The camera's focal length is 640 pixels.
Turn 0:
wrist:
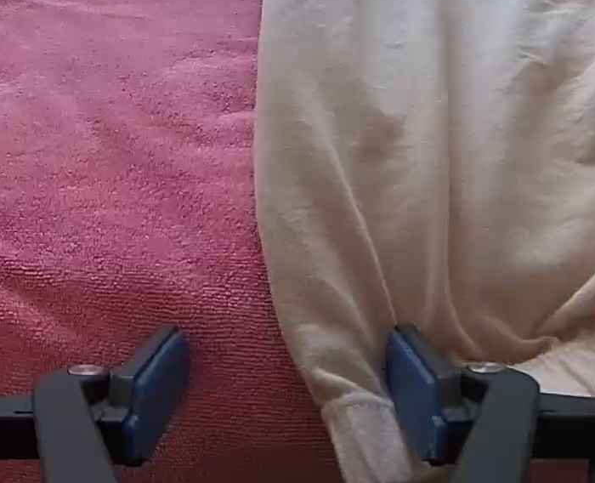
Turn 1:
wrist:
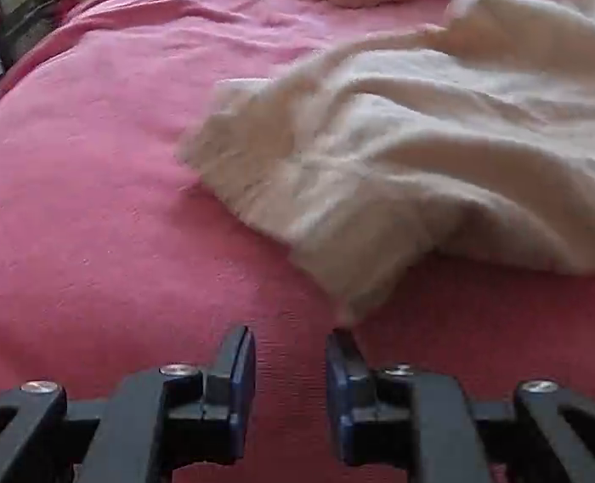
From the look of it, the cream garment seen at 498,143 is 17.4 cm from the camera.
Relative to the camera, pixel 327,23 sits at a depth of 43.8 cm.
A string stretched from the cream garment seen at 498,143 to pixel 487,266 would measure 4.0 cm.
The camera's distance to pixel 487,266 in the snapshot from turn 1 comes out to 19.2 cm.
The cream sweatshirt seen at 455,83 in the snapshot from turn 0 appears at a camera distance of 18.9 cm.
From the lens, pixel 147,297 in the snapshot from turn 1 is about 19.4 cm away.
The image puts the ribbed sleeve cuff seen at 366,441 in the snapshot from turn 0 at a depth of 12.7 cm.
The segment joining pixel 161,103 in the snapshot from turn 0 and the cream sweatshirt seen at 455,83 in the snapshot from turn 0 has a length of 11.0 cm.
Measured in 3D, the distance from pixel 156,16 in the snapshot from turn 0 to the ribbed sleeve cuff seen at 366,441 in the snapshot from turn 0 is 24.8 cm.
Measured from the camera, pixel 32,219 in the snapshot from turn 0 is 18.2 cm away.
